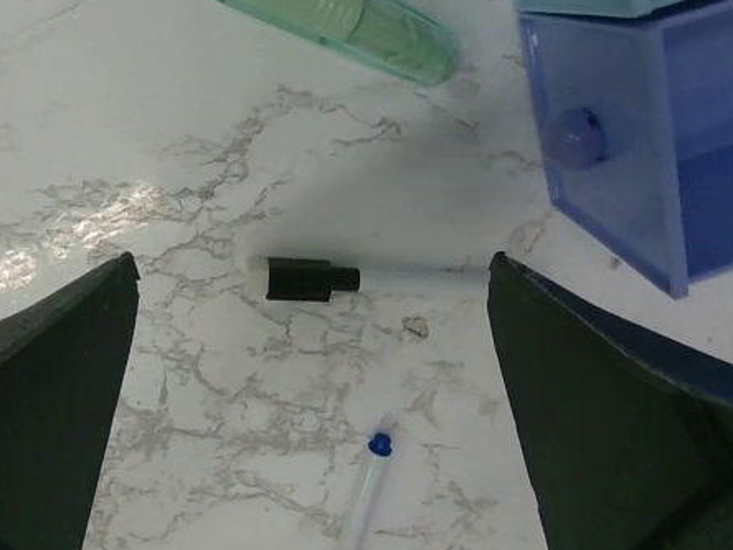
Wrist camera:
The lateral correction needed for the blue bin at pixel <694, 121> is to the right.
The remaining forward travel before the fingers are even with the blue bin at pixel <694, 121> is 0.090 meters.
